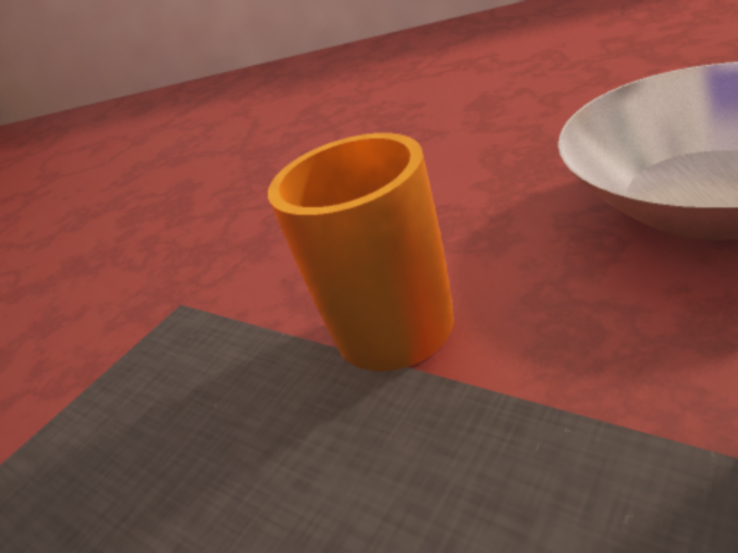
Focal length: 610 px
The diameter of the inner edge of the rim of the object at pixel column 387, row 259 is 5.5 centimetres.
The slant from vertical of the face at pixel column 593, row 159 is 41°.
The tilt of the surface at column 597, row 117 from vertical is 33°.
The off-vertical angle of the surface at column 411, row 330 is 4°.
